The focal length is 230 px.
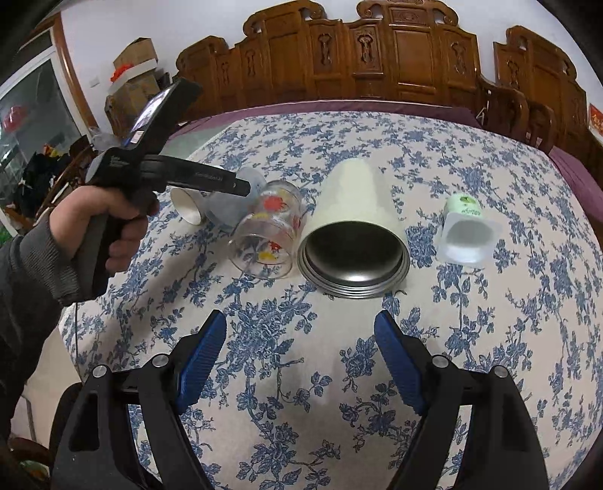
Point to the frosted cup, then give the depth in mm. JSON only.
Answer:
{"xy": [230, 207], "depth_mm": 304}

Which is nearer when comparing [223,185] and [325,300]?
[223,185]

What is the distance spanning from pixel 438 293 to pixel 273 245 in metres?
0.19

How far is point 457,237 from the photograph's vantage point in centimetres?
19.2

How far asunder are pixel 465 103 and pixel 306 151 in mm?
1016

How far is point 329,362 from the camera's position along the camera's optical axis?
177 millimetres

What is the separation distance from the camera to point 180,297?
251 millimetres

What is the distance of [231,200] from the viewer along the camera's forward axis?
29.9cm

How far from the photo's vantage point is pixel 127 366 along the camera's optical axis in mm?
198

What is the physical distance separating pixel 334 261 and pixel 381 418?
0.476 feet

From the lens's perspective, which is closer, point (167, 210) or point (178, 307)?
point (178, 307)

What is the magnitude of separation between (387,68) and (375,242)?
3.795 feet

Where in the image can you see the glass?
[268,230]

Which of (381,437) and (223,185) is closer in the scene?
(381,437)

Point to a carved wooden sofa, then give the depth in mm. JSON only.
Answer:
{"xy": [377, 64], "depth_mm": 826}

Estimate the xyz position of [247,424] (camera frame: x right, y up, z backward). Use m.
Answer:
(-0.044, -0.142, -0.152)

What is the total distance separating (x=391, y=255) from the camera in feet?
0.64

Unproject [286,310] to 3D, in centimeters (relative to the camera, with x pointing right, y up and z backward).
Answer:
(-1.3, -5.3, -21.7)

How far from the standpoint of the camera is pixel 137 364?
0.20 m

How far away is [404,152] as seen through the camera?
14.07 inches
